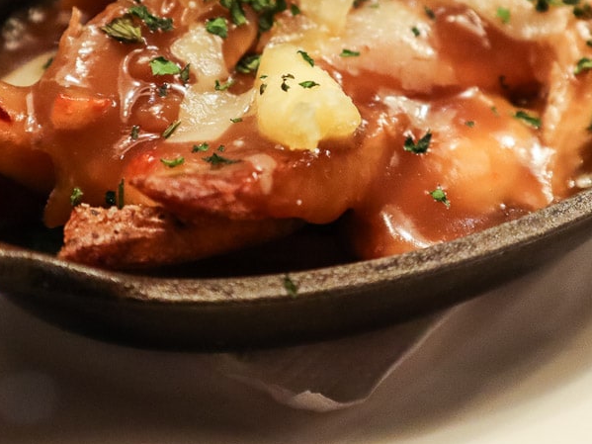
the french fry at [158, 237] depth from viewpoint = 21.2 cm
